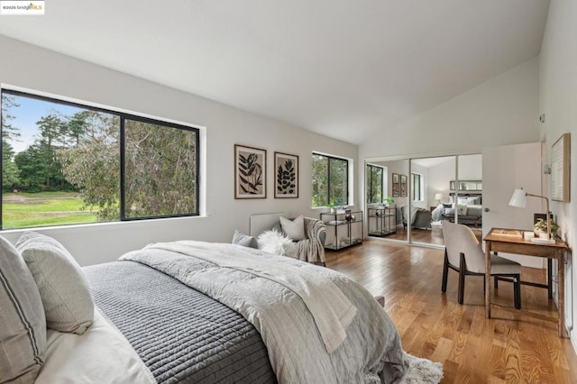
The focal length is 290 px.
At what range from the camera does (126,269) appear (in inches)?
70.0

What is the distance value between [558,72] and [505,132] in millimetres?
2315

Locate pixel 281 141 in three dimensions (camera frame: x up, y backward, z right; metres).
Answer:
(0.85, -4.86, -0.12)

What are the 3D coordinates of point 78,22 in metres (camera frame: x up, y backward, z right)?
(1.32, -2.23, -1.64)

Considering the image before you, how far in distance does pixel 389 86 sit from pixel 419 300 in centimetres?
309

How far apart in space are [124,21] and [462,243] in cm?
365

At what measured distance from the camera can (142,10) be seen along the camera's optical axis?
2230 millimetres

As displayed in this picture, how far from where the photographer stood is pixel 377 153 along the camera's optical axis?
6.48 m

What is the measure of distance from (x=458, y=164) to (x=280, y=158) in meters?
3.38

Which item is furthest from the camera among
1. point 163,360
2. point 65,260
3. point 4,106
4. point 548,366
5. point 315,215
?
point 315,215

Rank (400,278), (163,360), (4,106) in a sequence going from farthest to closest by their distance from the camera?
(400,278) → (4,106) → (163,360)

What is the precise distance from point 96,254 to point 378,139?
18.5 feet

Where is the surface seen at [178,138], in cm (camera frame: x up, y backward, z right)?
(67, -359, -138)

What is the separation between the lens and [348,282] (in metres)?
1.56

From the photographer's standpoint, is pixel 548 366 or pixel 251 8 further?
pixel 251 8

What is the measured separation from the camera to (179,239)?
343 centimetres

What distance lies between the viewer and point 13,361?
0.69 meters

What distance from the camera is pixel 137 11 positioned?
223 centimetres

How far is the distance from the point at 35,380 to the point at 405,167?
630 centimetres

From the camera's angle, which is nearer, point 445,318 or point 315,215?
point 445,318

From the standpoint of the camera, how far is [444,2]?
286cm

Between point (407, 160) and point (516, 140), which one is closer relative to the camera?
point (516, 140)

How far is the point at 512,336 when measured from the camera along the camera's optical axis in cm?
225
